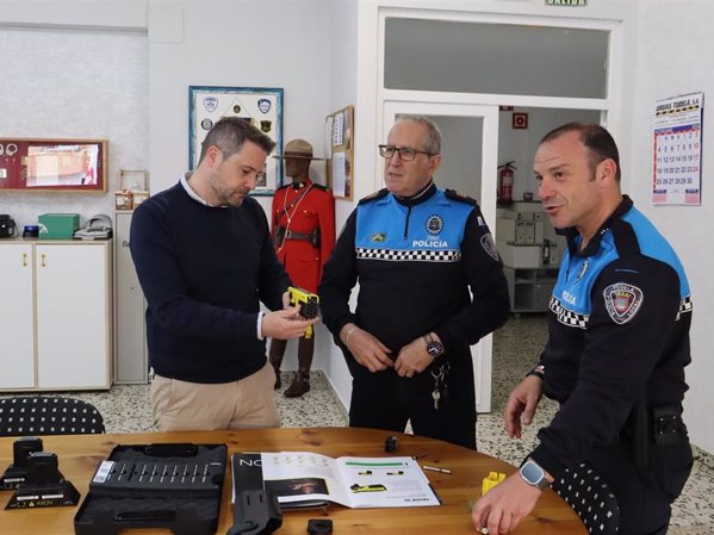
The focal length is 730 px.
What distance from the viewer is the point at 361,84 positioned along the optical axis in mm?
4329

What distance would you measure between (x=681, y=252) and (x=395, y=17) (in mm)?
2116

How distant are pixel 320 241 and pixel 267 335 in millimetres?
3123

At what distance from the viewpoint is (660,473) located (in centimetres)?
165

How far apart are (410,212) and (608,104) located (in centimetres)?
267

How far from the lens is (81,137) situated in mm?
5481

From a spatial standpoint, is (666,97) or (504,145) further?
(504,145)

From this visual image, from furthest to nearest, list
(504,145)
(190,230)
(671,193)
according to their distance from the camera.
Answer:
(504,145) → (671,193) → (190,230)

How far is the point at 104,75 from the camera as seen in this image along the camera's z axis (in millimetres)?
5480

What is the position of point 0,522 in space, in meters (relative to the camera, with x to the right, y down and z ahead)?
(-0.72, 0.52, 1.48)

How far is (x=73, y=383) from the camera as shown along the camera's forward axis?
5.10m

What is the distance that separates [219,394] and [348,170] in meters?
2.43

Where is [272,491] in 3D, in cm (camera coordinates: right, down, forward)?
(-19, 49, 161)

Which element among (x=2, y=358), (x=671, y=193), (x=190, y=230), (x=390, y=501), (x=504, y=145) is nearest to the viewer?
(x=390, y=501)

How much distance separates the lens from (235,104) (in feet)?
17.9

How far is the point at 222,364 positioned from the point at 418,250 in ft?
2.43

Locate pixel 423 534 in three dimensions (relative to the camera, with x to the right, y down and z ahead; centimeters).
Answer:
(13, 54, 147)

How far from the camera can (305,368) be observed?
5377 mm

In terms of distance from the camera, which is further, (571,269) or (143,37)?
(143,37)

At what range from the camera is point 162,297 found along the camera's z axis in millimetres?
2145

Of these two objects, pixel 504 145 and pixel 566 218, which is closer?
pixel 566 218

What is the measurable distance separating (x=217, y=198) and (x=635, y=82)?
3233 millimetres

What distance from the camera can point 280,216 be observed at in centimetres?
531
